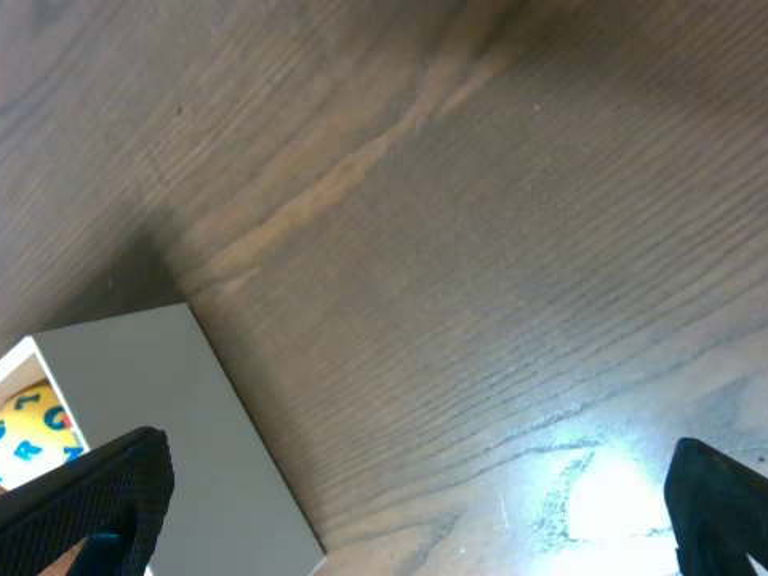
The yellow lettered ball: nearer than 0.69 m to the end effector's fingertips? Write 1 for yes and 0 for no. -> 1
How far past the fingertips, in the pointing direction, is the box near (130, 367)? I need it in metres. -> 0.163 m
how far is the box off the gripper centerline, left or right? I need it in metres. -> left 0.153 m
